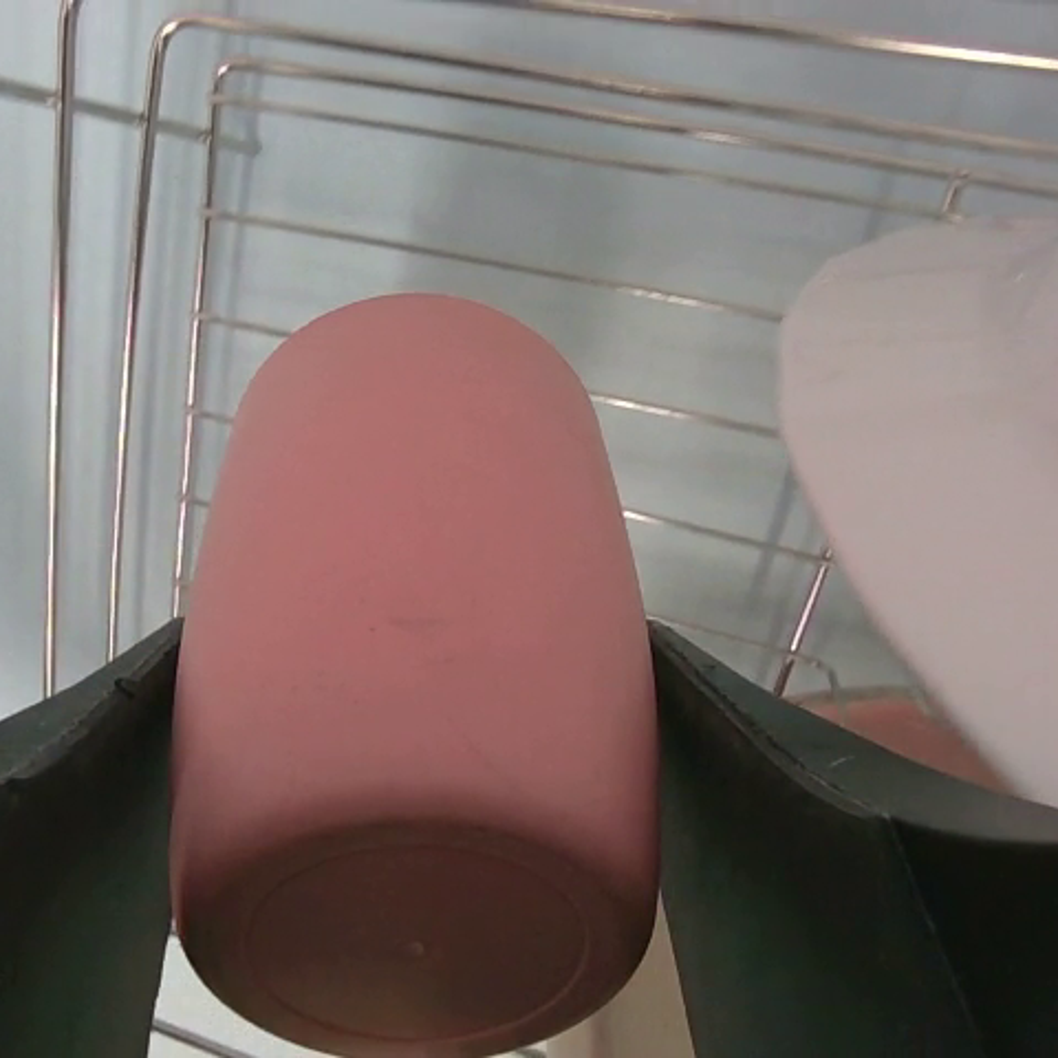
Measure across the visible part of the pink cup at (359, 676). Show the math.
True size ≈ 5.8 cm
Edges: (179, 676), (651, 676)
Size in pixels = 651 − 179 = 472 px
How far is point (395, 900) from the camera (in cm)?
9.2
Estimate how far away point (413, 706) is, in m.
0.09
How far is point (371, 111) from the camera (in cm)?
25.3
